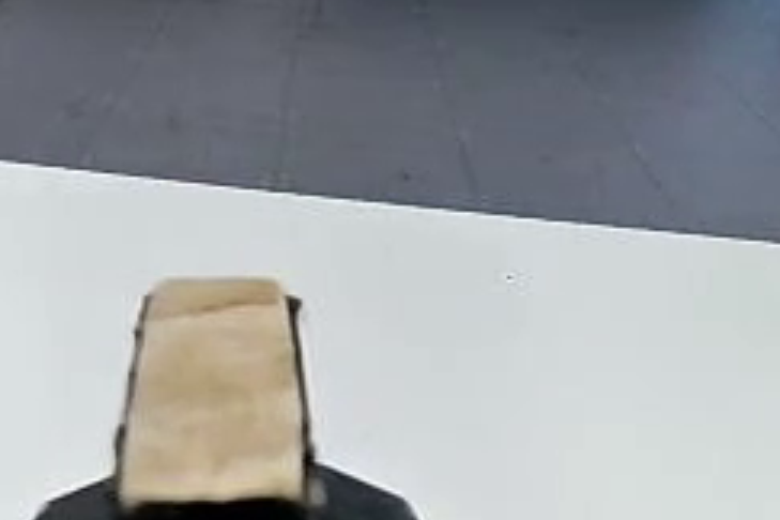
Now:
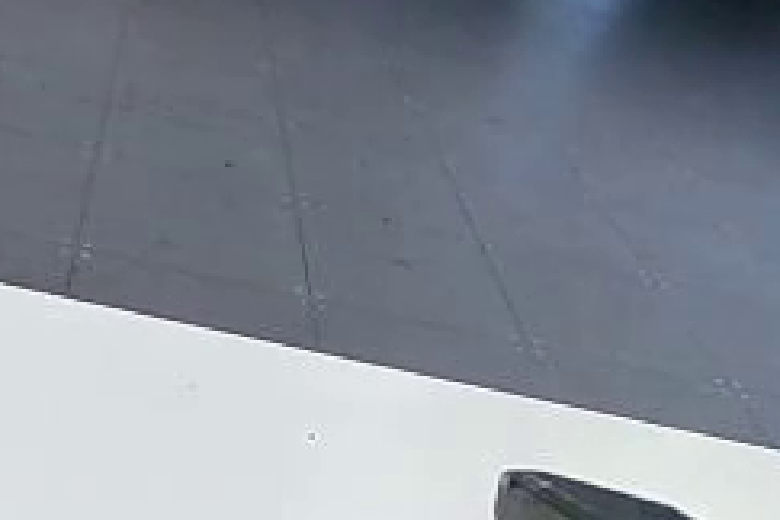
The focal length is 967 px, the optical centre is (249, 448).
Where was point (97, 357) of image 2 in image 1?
[295, 222]
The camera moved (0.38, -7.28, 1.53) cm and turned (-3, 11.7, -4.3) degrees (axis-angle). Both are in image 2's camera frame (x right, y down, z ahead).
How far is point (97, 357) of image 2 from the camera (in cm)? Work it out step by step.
Match in image 1: (295, 222)
Lens distortion: small
Corrected for the turn = (295, 222) rotated by (3, -11.7, 4.3) degrees = (115, 162)
Parallax in y = 162 − 357 = -195 px
Pixels from centre = 162 − 448 = -286 px
Depth = (focal length × move down − pixels from centre × move ahead) ÷ parallax = (967 × (-7.28) − (-286) × 1.53) ÷ (-195) = (-7039.76 − (-437.58)) ÷ (-195) = -6602.18 ÷ (-195) = 33.9 cm
